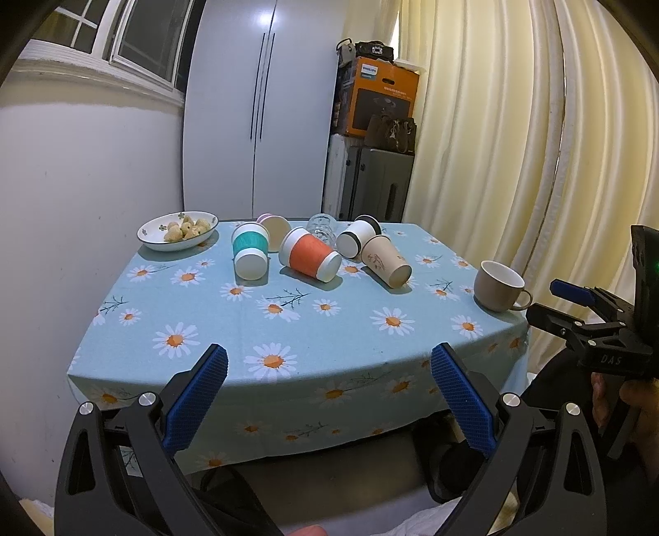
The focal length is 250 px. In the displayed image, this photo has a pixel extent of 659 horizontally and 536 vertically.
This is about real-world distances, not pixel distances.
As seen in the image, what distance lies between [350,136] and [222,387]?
1.57 meters

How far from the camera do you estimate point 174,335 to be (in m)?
0.28

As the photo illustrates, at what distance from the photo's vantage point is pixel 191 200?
153.2cm

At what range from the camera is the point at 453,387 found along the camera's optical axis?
0.289 feet

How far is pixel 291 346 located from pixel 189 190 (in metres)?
1.65

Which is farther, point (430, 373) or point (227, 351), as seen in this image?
point (430, 373)

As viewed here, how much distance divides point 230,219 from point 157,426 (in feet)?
6.00

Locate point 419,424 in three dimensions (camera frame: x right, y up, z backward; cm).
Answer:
(25.0, -41.7, -59.5)

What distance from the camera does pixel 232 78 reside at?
118.6 centimetres

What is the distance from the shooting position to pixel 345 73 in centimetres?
128.8

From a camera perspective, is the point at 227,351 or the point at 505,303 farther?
the point at 505,303

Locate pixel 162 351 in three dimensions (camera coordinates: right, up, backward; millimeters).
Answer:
(-210, -93, -256)

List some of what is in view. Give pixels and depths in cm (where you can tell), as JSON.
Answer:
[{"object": "clear glass", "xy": [322, 226]}, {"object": "beige paper cup", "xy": [386, 261], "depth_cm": 43.9}, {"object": "teal cup", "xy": [248, 252], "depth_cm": 39.2}, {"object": "pink cup", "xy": [273, 225], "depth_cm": 49.6}, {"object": "table", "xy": [288, 338], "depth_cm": 31.6}, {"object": "orange box", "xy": [381, 101], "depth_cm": 128.1}]

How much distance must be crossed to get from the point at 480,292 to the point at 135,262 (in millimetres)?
689

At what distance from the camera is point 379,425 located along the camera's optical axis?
40.2cm

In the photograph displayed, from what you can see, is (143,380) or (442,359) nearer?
(442,359)

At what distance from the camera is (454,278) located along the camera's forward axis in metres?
0.52

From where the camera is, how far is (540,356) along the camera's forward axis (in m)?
0.72
